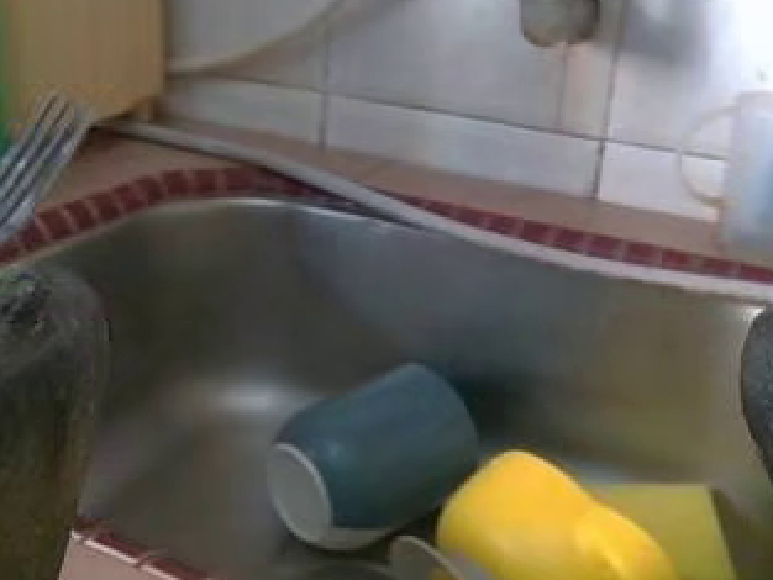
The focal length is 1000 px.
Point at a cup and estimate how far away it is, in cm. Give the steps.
Position in the image: (376, 455)
Edges: (275, 507), (465, 412)
Size in the image = sqrt((465 - 275)^2 + (507 - 412)^2) = 212 px
True size ≈ 11.1 cm
Depth = focal length * true size / size in the image = 1000 * 11.1 / 212 = 52.4 cm
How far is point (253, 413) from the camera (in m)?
0.62
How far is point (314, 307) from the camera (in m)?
0.60
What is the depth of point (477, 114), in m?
0.62
